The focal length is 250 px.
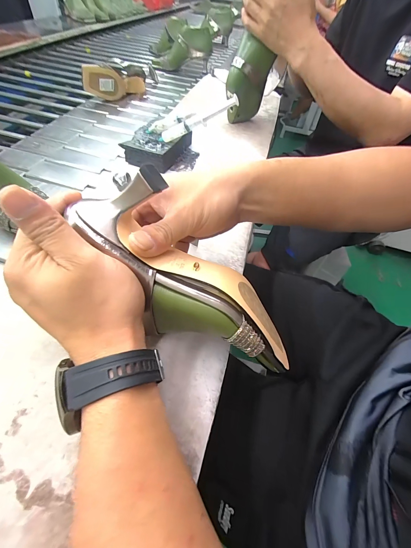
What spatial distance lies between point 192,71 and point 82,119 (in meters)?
0.606

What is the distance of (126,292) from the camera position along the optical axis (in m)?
0.172

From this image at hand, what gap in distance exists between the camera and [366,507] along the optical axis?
9.78 inches

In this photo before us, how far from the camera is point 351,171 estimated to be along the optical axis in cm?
26.6

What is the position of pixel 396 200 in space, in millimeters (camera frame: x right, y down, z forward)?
(207, -79, 273)

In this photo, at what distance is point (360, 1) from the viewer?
605 millimetres

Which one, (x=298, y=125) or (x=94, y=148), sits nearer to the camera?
(x=94, y=148)

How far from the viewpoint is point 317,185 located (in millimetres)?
260

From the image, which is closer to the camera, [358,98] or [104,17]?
[358,98]

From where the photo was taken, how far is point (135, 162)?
17.38 inches

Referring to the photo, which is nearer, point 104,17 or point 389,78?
point 389,78

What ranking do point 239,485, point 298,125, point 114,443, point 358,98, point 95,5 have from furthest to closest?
point 298,125
point 95,5
point 358,98
point 239,485
point 114,443

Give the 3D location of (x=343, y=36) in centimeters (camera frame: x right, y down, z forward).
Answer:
(34.9, -60.2, 63.8)

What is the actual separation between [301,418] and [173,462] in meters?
0.256

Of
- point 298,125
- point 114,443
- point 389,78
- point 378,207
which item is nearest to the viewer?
point 114,443

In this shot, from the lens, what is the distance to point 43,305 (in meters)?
0.157

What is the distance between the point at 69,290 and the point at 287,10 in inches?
23.86

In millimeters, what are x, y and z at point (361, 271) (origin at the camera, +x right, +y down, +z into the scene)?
(881, -14, 1420)

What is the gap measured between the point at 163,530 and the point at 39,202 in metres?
0.193

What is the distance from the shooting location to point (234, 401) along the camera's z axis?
37.0 cm

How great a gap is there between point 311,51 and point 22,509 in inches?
27.99

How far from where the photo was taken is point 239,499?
1.028ft

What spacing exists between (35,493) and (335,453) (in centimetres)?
27.9
